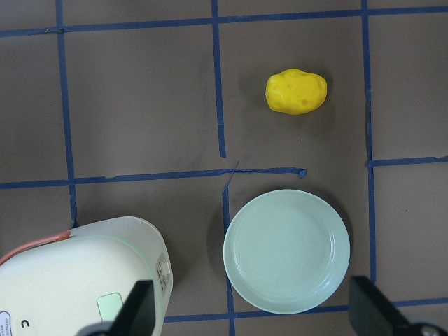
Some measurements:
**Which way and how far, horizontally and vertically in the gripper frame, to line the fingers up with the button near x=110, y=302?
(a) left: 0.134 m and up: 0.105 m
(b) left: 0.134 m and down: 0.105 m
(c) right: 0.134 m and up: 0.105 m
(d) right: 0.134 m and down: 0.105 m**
b

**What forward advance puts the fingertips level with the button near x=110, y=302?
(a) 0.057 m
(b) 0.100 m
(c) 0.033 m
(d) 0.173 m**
d

